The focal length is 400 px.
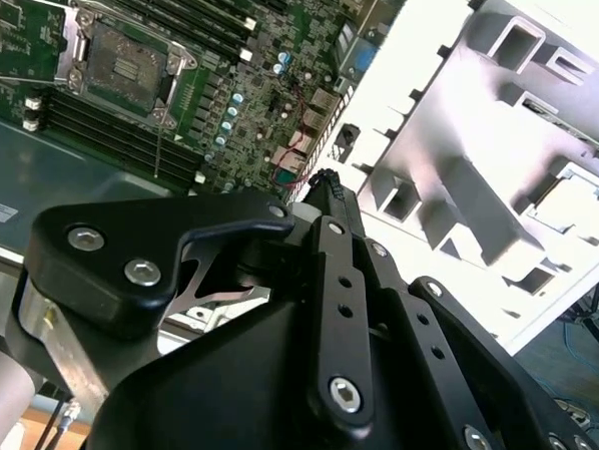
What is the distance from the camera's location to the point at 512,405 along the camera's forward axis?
88 mm

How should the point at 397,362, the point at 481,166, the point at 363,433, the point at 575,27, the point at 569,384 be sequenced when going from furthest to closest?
the point at 569,384 → the point at 481,166 → the point at 575,27 → the point at 397,362 → the point at 363,433

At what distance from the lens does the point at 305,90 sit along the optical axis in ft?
1.06

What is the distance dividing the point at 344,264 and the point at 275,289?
0.074 feet

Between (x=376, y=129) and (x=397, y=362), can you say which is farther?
(x=376, y=129)

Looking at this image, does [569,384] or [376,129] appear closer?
[376,129]

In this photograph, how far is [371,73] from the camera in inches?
6.93

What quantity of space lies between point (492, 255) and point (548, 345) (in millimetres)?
1688

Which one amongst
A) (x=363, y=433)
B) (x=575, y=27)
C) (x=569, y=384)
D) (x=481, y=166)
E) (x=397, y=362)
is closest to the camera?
(x=363, y=433)

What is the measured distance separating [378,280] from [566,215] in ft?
1.16

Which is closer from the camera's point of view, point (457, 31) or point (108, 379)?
point (108, 379)

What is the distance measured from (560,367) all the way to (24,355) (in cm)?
206.5

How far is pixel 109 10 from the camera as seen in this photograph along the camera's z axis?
30.0 cm

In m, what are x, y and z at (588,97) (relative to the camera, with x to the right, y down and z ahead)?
(0.246, -0.108, 0.334)

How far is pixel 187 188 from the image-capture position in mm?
372

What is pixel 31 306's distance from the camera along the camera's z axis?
3.16 inches

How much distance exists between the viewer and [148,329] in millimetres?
76

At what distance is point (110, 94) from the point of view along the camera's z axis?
33.2 cm

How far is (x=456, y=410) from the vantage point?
0.07 meters

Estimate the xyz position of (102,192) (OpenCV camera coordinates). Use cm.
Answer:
(-16.8, -2.7, 33.7)

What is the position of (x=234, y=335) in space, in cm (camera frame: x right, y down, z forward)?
(-1.2, 2.1, 7.6)

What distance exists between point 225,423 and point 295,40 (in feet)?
0.99

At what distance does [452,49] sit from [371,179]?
0.427ft
